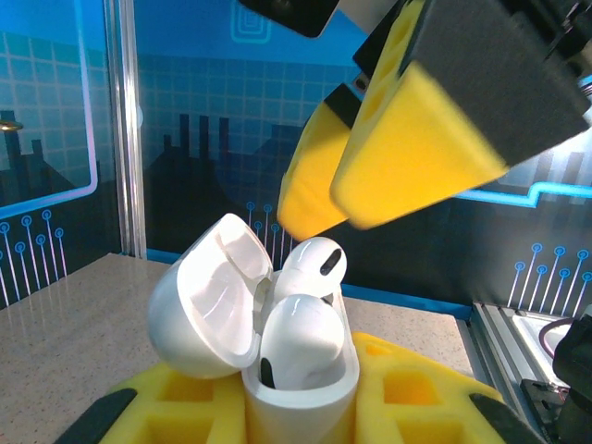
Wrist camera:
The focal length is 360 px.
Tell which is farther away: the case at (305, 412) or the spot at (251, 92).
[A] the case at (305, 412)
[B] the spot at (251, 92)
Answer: [B]
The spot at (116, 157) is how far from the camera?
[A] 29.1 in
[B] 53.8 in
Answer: [A]
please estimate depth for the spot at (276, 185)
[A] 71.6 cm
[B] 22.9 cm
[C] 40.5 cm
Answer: [A]
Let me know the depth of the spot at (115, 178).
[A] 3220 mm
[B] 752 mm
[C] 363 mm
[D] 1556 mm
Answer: [B]
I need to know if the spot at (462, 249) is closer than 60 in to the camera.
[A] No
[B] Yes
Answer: [B]
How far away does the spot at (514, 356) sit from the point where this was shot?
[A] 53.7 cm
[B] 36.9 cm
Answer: [A]
